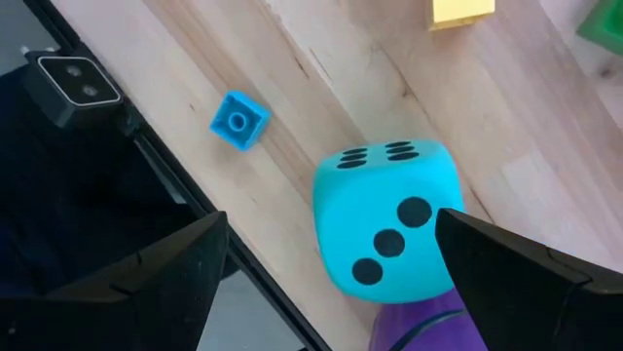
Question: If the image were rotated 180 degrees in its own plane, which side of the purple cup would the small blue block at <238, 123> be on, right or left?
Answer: right

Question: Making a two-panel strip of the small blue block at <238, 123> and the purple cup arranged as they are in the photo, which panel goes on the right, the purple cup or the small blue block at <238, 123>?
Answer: the purple cup

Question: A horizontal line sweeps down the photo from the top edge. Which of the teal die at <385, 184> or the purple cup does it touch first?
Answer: the teal die

